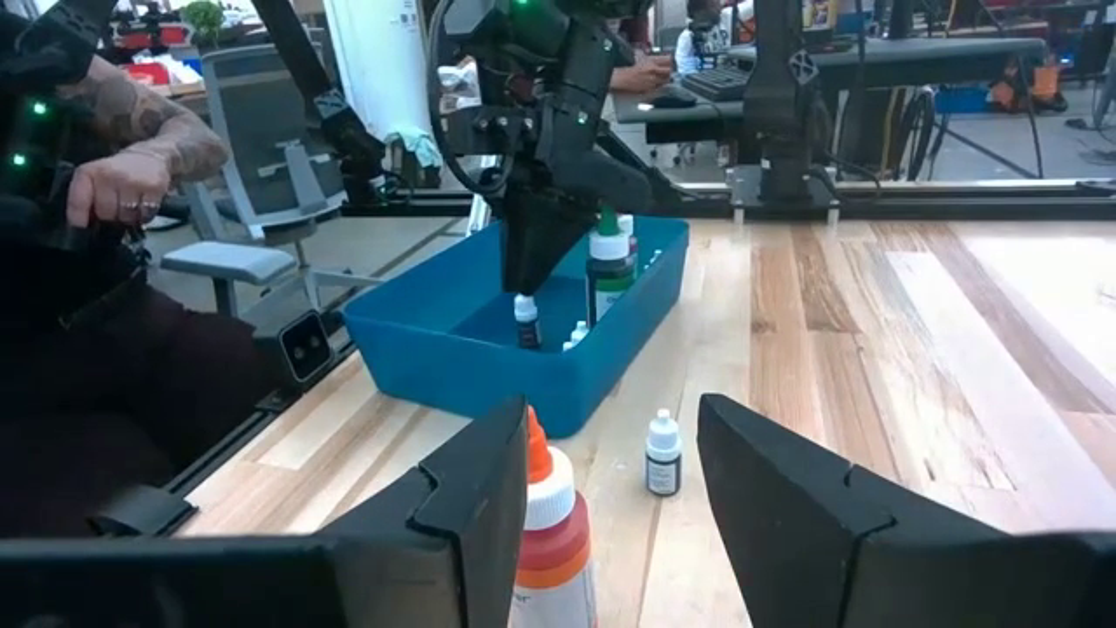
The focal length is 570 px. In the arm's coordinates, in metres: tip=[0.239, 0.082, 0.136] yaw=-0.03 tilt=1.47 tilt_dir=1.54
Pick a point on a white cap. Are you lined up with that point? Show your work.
White cap: at (665, 443)
Going straight down, the gripper lands: below the image
Gap right in the image: about 0.042 m
Gap up in the image: about 0.146 m
Image right, in the arm's axes = (cos(yaw), sin(yaw)) = (cos(-0.03), sin(-0.03)) = (1.000, -0.030)
Image up, in the arm's axes = (-sin(yaw), cos(yaw)) = (0.030, 1.000)
Move = gap right * image right + gap up * image up = 0.042 * (1.000, -0.030) + 0.146 * (0.030, 1.000) = (0.046, 0.145) m
Target = tip + move = (0.239, 0.082) + (0.046, 0.145) = (0.285, 0.227) m
Length of the move = sqrt(0.046^2 + 0.145^2) = 0.152 m
Lined up (within 0.02 m)? 0.152 >= 0.02, so no
